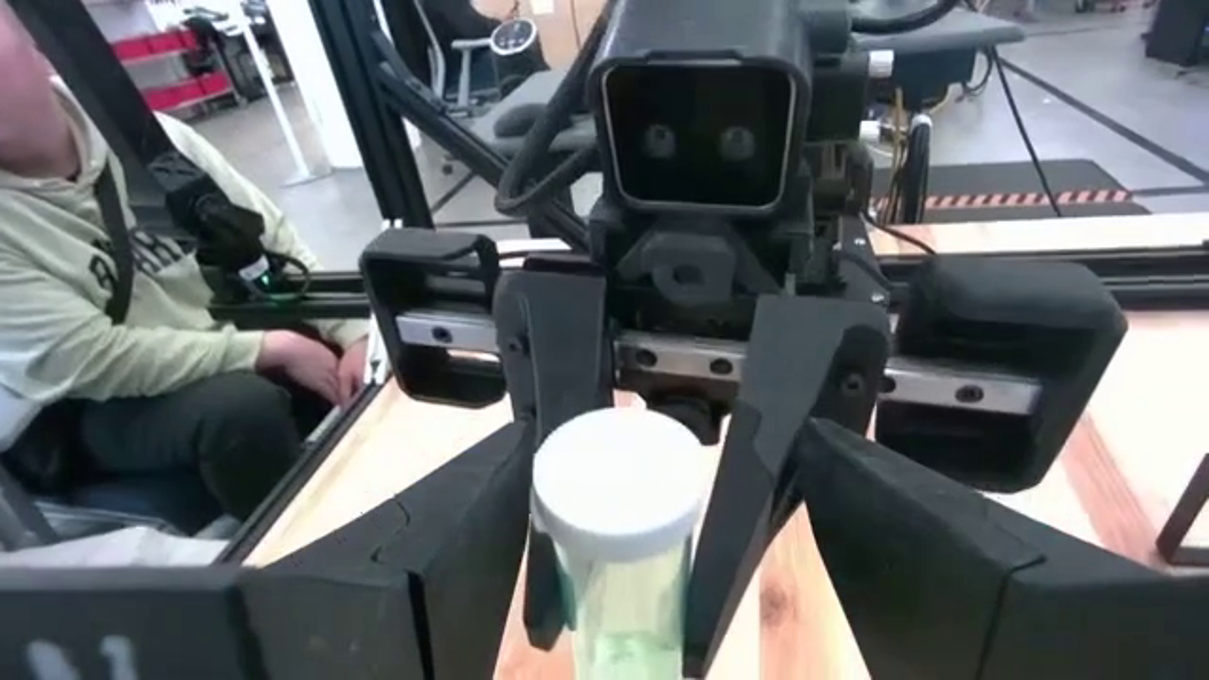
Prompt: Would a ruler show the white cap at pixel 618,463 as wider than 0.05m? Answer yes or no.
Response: No.

